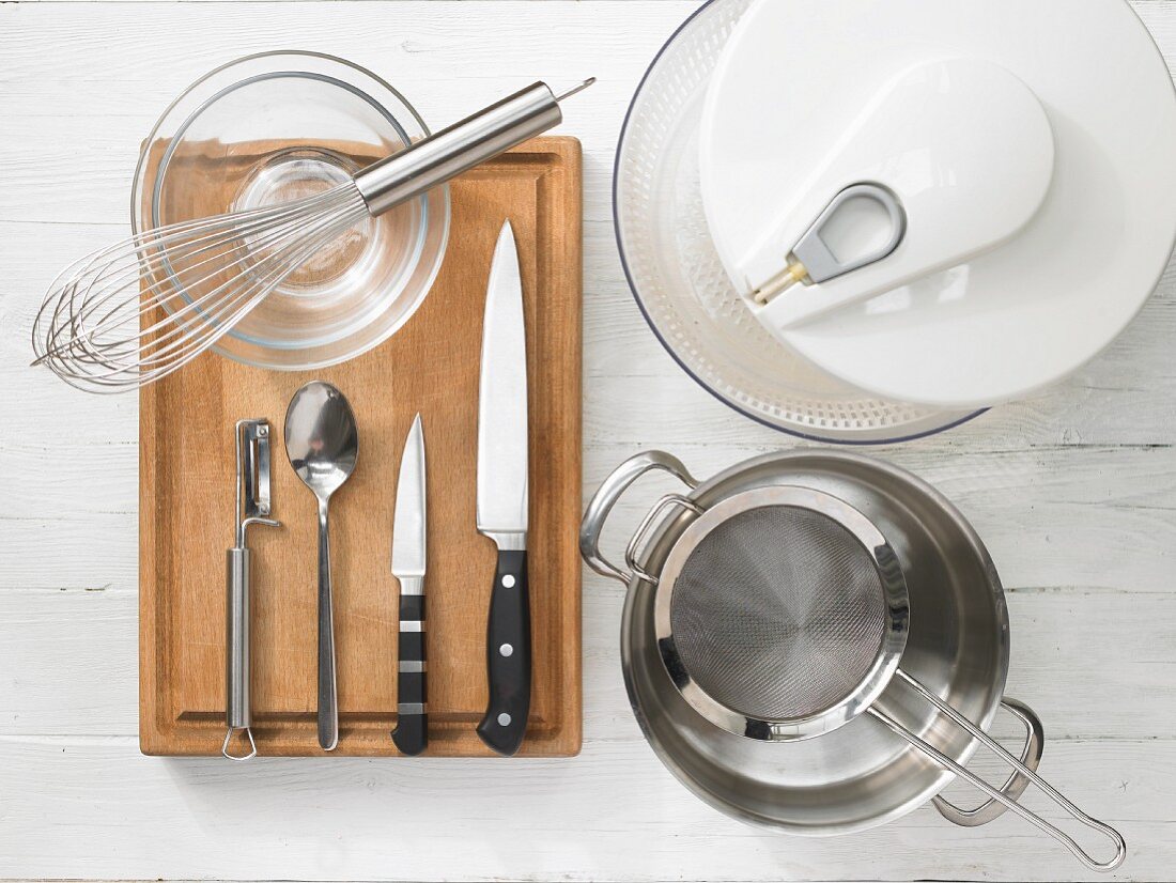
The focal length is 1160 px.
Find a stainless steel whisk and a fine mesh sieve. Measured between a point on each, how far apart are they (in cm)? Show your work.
Stainless steel whisk: at (245, 258), depth: about 61.1 cm
Fine mesh sieve: at (803, 632), depth: about 65.1 cm
Difference across the image: about 36.3 cm
Depth difference = 65.1 - 61.1 = 4.0 cm
Total distance = sqrt(difference across the image^2 + depth difference^2) = sqrt(36.3^2 + 4.0^2) = 36.5 cm
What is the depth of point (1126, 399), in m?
0.690
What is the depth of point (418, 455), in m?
0.661
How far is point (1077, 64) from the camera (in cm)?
53.7
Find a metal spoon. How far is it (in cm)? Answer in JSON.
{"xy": [325, 476], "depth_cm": 65.7}
